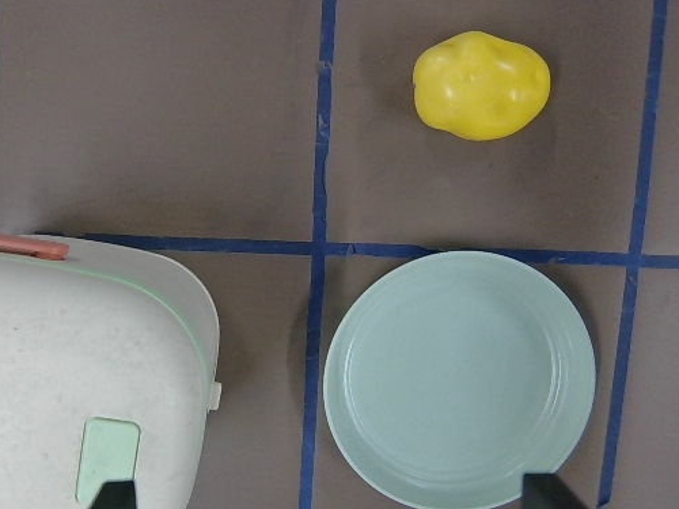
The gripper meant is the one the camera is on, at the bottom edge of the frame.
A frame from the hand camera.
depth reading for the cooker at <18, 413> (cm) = 29.4
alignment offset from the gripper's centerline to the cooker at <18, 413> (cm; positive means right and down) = -13.5, 2.5
